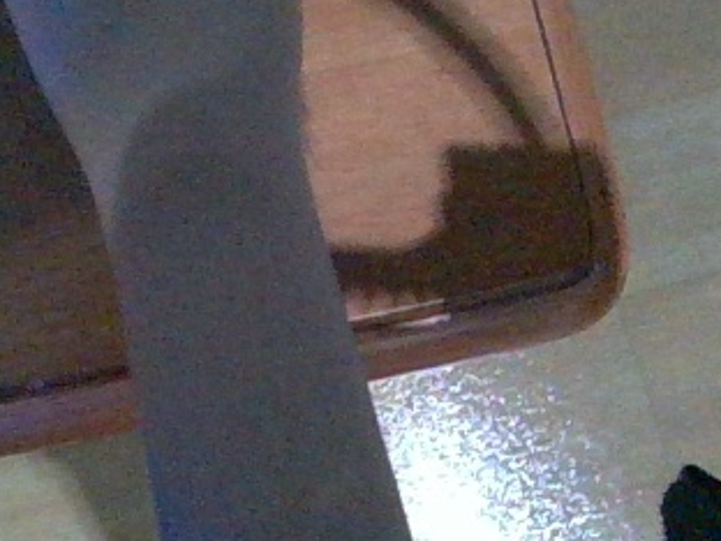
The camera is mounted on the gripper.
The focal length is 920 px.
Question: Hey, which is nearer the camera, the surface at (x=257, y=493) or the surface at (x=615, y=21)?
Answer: The surface at (x=257, y=493).

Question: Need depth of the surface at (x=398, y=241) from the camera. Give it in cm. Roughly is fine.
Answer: About 16 cm.

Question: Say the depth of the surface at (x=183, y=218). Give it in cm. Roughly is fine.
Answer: About 9 cm.

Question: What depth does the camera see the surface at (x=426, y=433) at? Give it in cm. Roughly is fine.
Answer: About 69 cm.

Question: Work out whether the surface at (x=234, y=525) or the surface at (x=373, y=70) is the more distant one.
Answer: The surface at (x=373, y=70).

